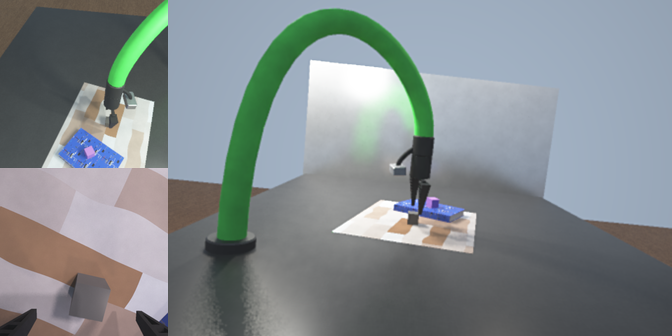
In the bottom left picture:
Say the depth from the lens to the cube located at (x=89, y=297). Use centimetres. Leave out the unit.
11.0

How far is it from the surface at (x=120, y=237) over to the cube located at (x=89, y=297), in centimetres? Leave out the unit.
7.1

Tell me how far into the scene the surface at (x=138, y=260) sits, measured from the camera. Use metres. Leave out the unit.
0.138

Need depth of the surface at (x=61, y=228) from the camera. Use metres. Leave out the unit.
0.134

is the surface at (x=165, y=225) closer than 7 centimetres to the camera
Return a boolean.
false

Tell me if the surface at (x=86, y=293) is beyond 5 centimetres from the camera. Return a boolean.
true

